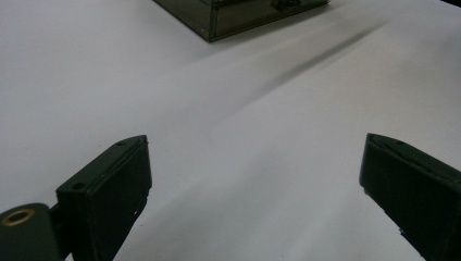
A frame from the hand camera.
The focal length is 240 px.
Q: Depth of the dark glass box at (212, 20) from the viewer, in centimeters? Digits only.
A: 22
